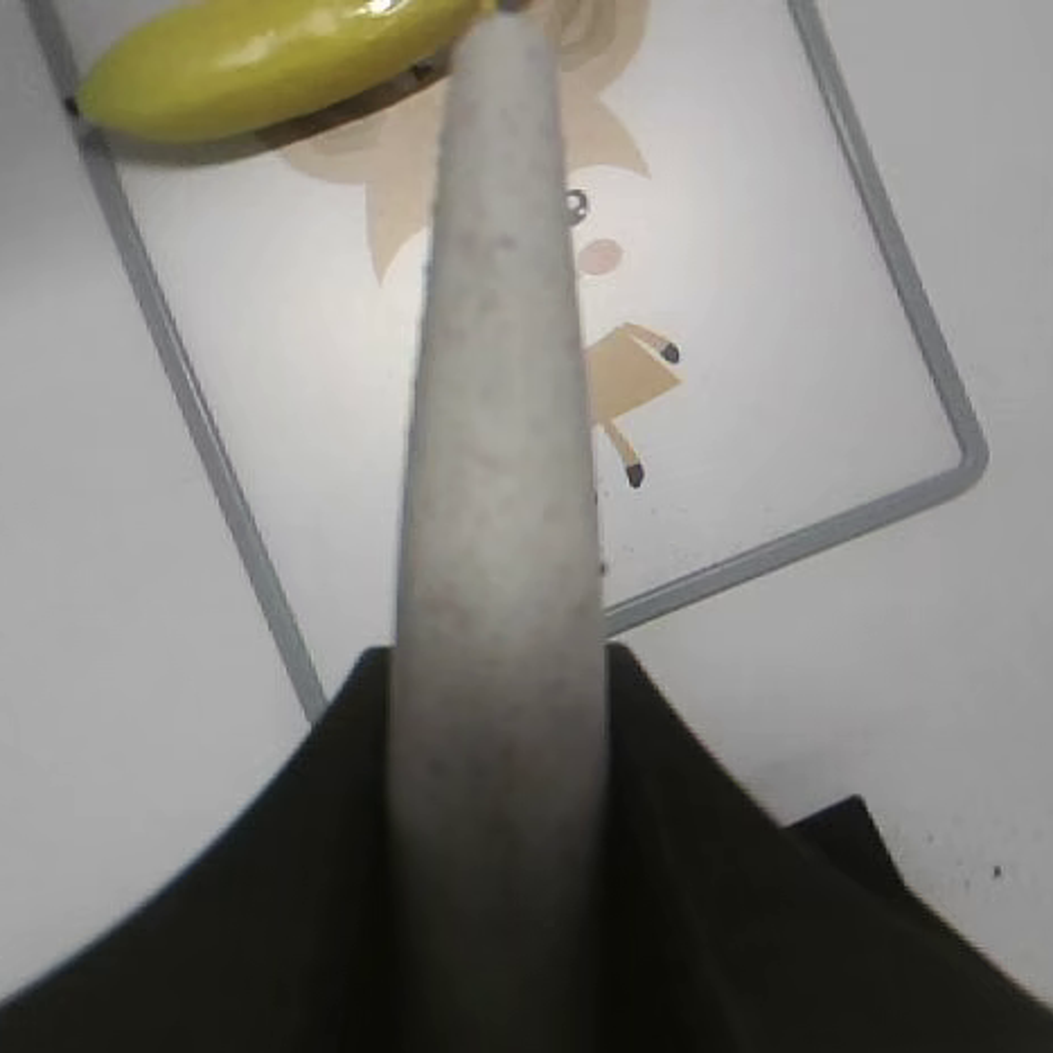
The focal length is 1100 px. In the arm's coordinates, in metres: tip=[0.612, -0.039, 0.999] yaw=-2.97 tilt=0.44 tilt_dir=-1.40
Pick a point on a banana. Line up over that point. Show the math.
Banana: pixel (219, 68)
Going straight down, the gripper lands at: (502, 732)
Gap right in the image ≈ -0.076 m
Gap up in the image ≈ 0.149 m
Image right, in the arm's axes = (cos(yaw), sin(yaw)) = (cos(-2.97), sin(-2.97)) = (-0.985, -0.171)
Image up, in the arm's axes = (-sin(yaw), cos(yaw)) = (0.171, -0.985)
Move = gap right × image right + gap up × image up = -0.076 × (-0.985, -0.171) + 0.149 × (0.171, -0.985) = (0.100, -0.134) m
Goal = tip + move = (0.612, -0.039) + (0.100, -0.134) = (0.712, -0.173) m
Distance to move = √(0.100² + (-0.134)²) = 0.167 m
Already lined up (within 0.02 m)? 0.167 ≥ 0.02, so no
